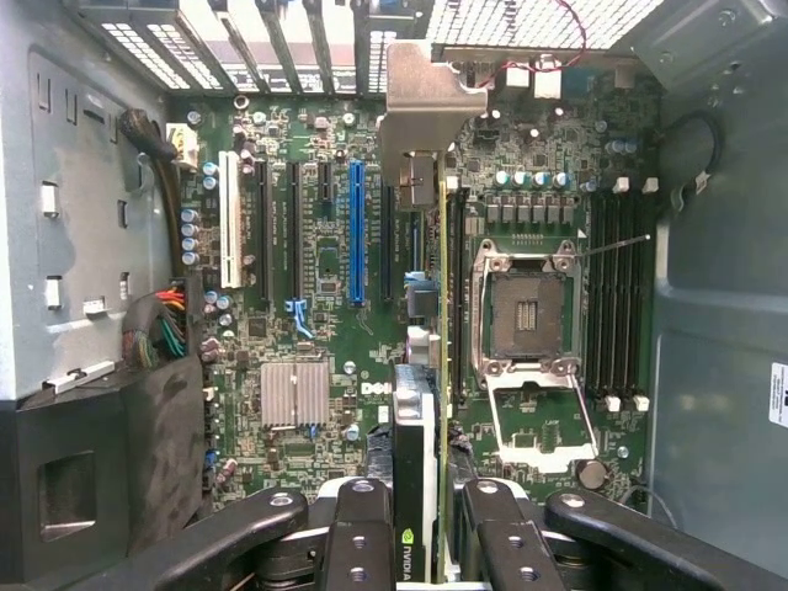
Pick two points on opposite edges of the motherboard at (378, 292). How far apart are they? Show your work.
True size ≈ 30.5 cm
Edge pixels: (204, 300), (650, 280)
Apparent size = √((650 - 204)² + (300 - 280)²) = 446 px
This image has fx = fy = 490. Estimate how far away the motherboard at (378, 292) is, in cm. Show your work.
Distance = focal length · true size / apparent size = 490 · 30.5 / 446 = 33.5 cm
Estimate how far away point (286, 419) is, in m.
0.325
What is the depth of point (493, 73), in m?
0.305
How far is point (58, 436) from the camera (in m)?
0.186
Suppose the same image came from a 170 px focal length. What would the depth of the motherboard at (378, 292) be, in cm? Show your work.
Distance = focal length · true size / apparent size = 170 · 30.5 / 446 = 11.6 cm
